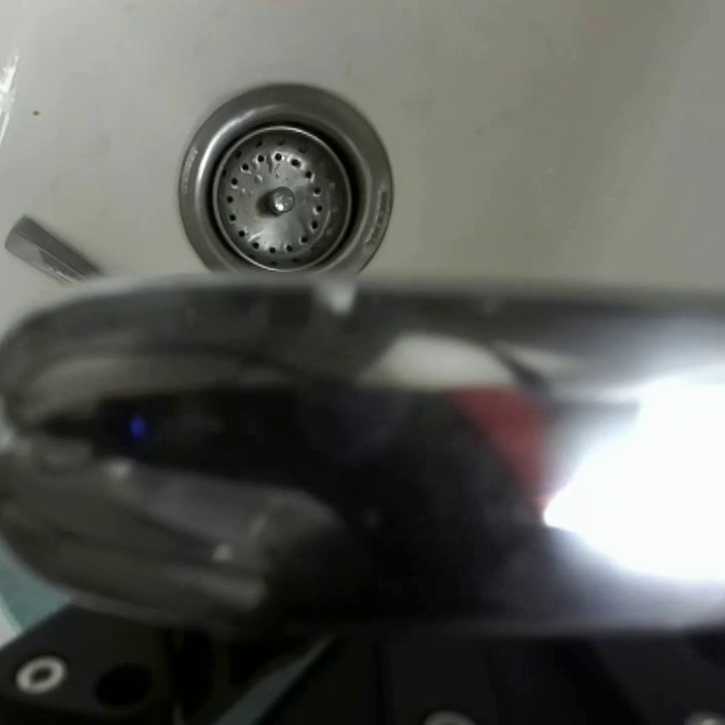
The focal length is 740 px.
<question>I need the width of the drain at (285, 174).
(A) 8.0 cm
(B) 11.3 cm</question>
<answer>B</answer>
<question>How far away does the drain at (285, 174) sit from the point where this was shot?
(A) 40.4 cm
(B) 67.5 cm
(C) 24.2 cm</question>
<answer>A</answer>
